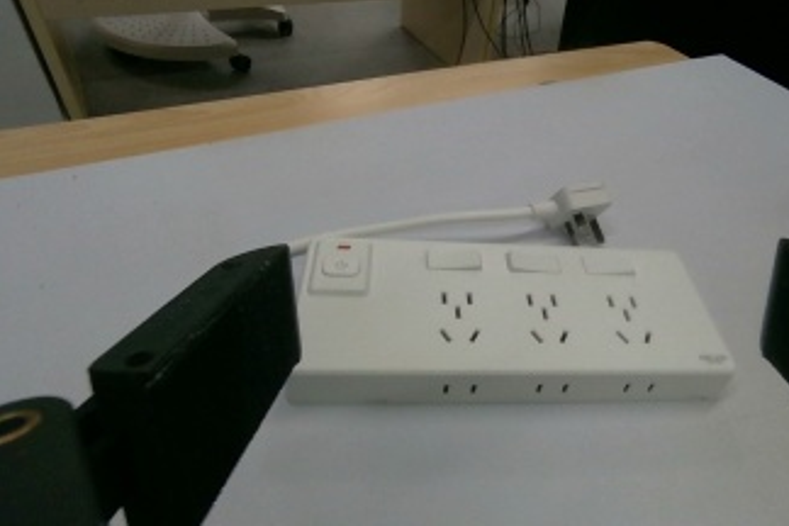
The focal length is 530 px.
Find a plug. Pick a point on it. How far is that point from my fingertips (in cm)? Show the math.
Where the fingertips would meet: pixel (520, 269), depth: about 11.4 cm
Plug: pixel (580, 203), depth: about 32.9 cm
Ahead = object depth - fingertip depth = 32.9 - 11.4 = 21.5 cm
Right of the fingertips: about 5.6 cm
Down from the fingertips: about -2.7 cm
Total distance = sqrt(ahead^2 + right^2 + down^2) = sqrt(21.5^2 + 5.6^2 + (-2.7)^2) = 22.4 cm
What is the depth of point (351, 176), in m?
0.370
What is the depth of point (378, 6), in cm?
233.9
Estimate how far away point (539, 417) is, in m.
0.250
